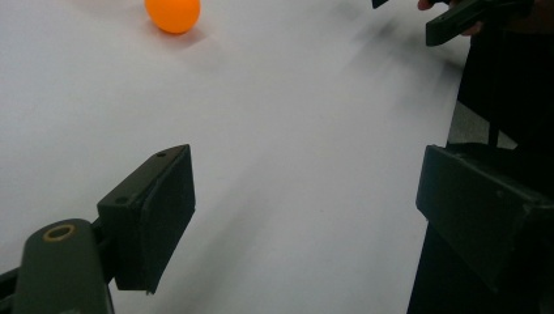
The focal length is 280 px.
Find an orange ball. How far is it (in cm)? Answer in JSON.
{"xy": [174, 15], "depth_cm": 20.4}
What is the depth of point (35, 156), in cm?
14.5
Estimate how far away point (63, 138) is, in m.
0.155
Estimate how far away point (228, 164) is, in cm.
17.6
